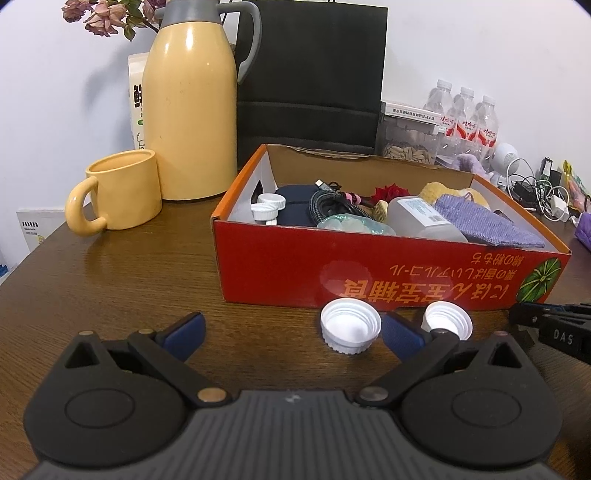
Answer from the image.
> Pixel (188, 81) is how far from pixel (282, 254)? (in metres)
0.261 metres.
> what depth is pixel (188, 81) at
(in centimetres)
27.6 centimetres.
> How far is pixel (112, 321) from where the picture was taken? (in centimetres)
17.4 centimetres.
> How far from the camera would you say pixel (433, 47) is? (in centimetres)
42.0 centimetres.
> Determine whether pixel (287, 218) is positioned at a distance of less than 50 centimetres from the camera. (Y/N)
Y.
